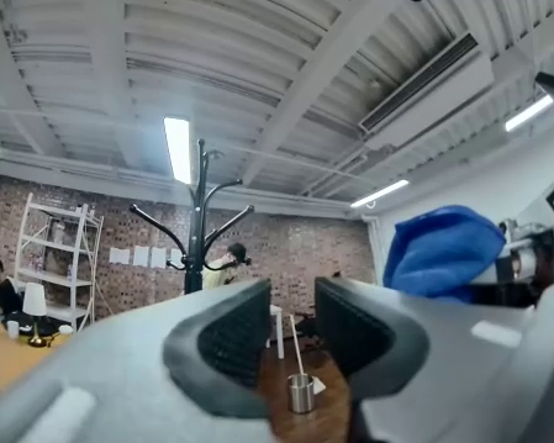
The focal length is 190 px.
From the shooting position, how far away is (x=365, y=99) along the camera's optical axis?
1.503 metres

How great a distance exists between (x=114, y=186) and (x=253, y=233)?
7.406ft

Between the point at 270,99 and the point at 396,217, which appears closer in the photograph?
the point at 270,99

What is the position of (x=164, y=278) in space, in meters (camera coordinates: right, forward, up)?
(-1.497, 2.307, -0.802)

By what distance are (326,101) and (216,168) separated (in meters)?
1.886

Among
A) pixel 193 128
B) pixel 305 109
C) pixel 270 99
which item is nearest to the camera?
pixel 305 109

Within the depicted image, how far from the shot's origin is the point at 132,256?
7.130 ft

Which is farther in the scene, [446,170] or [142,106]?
[446,170]

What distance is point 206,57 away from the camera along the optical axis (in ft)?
3.453

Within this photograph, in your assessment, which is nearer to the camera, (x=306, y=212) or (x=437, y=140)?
(x=437, y=140)

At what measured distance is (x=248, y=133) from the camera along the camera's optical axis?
2013 millimetres

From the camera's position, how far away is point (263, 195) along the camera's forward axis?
2835mm

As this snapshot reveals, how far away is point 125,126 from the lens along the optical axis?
1.305 metres

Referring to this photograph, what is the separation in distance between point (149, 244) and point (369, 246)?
437.4 cm

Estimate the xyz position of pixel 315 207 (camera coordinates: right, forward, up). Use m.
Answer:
(0.759, 3.634, 0.261)

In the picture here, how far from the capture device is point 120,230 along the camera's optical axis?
216.2 centimetres

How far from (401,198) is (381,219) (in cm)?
79.1

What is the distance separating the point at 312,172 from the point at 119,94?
106.05 inches

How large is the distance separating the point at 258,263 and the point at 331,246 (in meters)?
1.559

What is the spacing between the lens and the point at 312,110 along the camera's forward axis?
1671 mm

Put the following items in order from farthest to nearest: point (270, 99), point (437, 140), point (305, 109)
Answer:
point (437, 140) > point (270, 99) > point (305, 109)

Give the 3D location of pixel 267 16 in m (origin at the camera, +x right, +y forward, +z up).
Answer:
(-0.080, 0.790, 1.351)

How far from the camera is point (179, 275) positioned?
2402 mm
